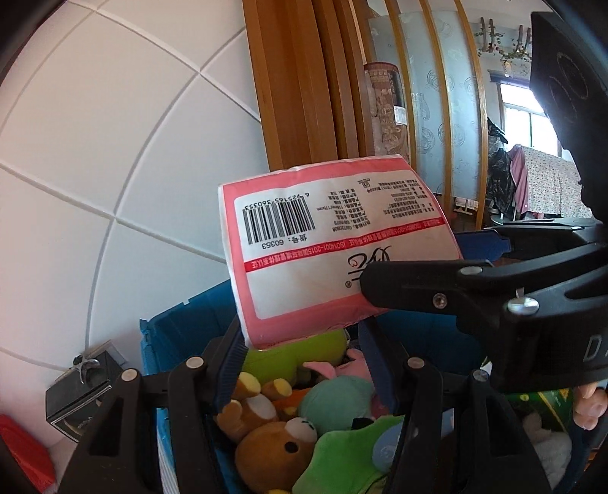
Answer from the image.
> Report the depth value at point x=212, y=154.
56.5 cm
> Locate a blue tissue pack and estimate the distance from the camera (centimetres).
not in the image
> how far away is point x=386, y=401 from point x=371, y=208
9.7 cm
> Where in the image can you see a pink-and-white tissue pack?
x=334, y=246
